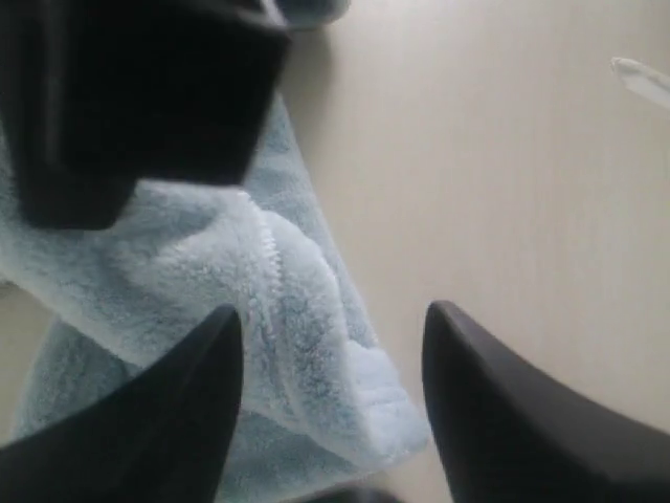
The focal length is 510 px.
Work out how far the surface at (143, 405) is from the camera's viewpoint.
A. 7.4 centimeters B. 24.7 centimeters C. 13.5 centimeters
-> A
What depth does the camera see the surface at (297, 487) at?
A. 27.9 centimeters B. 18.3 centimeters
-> B
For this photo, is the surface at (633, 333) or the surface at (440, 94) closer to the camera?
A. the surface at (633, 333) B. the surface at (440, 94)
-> A
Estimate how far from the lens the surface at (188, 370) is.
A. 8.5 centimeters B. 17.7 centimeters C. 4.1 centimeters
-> A
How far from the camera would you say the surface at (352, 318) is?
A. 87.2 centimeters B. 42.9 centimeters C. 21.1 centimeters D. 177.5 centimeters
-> C
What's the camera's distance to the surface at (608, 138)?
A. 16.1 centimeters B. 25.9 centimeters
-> B
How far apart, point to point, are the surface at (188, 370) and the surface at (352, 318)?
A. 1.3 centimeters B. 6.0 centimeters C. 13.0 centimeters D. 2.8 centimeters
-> C
